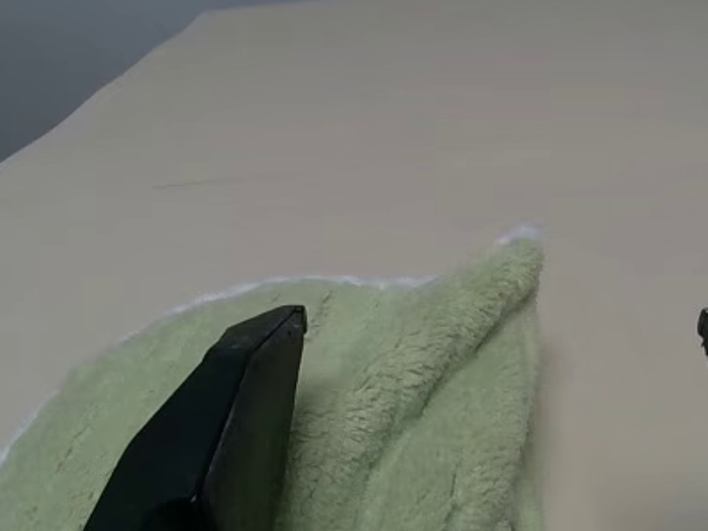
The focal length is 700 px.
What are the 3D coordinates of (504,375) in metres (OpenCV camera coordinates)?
(0.035, 0.025, 0.159)

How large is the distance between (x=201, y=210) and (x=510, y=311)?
22.7 centimetres

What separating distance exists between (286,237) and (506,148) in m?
0.140

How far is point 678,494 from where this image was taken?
16.8cm

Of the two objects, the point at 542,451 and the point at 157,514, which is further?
the point at 542,451

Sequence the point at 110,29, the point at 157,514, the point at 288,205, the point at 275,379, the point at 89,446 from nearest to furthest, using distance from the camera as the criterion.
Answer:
the point at 157,514
the point at 275,379
the point at 89,446
the point at 288,205
the point at 110,29

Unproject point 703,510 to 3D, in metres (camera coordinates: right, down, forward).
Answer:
(0.085, 0.060, 0.162)

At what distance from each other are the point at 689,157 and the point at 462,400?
0.253 metres

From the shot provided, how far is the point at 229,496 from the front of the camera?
0.273 ft

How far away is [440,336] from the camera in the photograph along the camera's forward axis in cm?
16.3

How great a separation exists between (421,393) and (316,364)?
0.024m

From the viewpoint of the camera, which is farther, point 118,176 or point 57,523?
point 118,176

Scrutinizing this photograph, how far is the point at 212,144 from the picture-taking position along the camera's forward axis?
0.457 meters

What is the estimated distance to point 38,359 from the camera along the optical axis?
26.8 cm

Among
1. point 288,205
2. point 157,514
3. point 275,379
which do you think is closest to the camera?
point 157,514

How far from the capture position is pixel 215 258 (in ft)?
1.039

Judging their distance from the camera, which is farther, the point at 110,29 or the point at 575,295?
the point at 110,29

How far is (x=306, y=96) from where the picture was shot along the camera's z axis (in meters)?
0.523

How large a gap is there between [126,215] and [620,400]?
268mm

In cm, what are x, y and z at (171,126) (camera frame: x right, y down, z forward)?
(-12.5, -9.6, 50.0)

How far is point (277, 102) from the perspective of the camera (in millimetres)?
523

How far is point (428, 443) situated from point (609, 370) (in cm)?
9.6

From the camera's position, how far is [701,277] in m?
0.247
